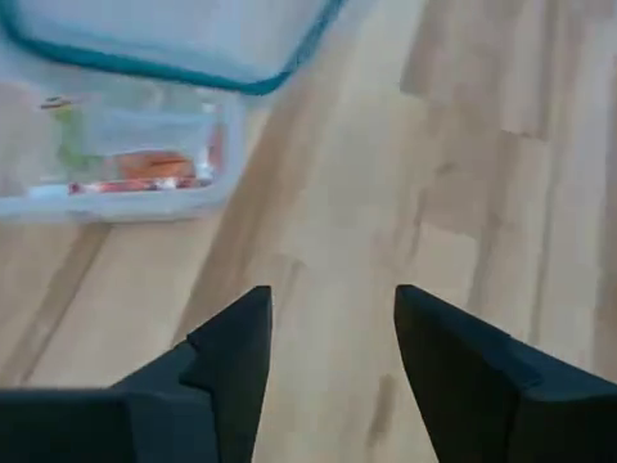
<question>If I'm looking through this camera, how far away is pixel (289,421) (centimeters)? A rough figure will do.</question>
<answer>25 centimeters</answer>
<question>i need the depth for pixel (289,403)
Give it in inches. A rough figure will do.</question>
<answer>10 inches</answer>
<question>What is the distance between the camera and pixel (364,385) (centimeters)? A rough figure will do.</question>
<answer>26 centimeters</answer>
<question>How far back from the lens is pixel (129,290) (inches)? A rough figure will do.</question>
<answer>11 inches</answer>
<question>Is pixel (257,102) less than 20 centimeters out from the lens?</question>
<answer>No</answer>
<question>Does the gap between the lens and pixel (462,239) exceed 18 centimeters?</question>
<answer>Yes</answer>
